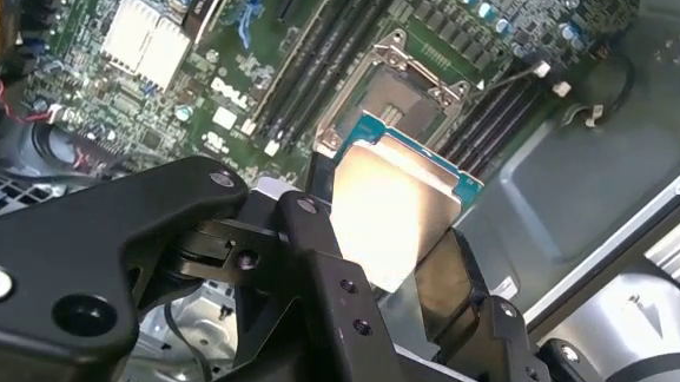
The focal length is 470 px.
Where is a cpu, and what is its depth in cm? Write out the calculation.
Pixel: (389, 215)
Opposite edges: (333, 174), (438, 240)
Span in pixels = √((438 - 333)² + (240 - 174)²) = 124 px
Physical span ≈ 4.0 cm
Depth = focal length × physical span / span in pixels = 470 × 4.0 / 124 = 15.2 cm
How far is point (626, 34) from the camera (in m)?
0.298
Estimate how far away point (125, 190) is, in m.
0.084
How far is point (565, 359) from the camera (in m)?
0.112
